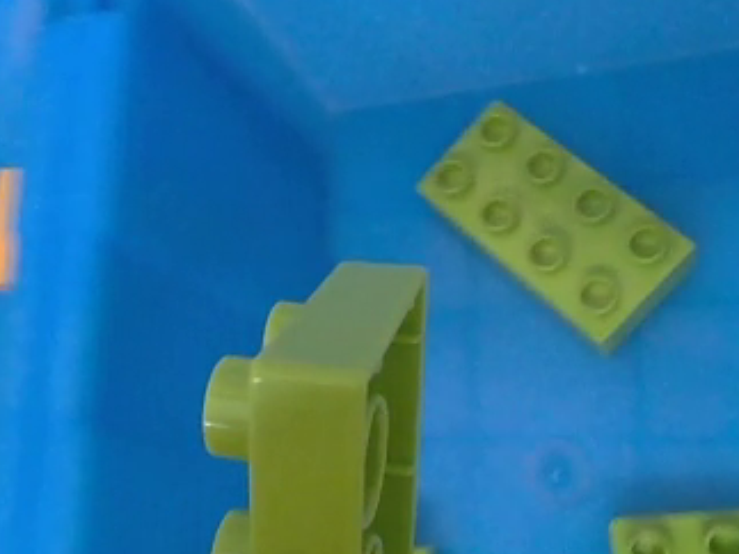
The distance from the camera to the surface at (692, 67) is 245 millimeters.
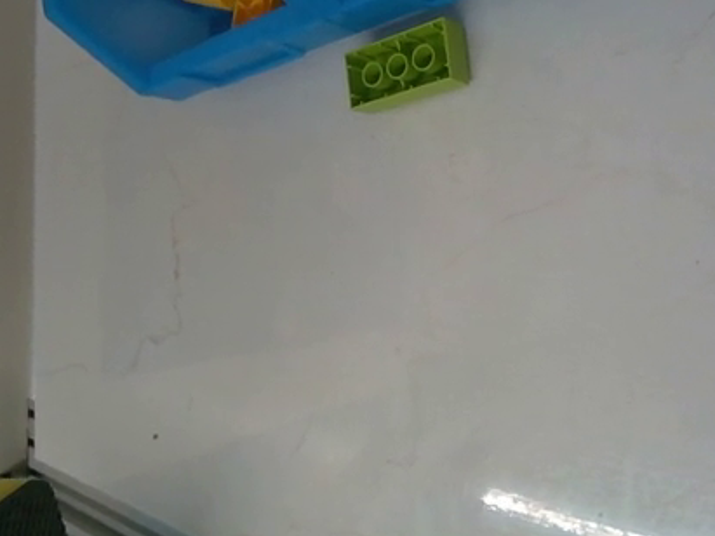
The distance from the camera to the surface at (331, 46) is 406 millimeters.
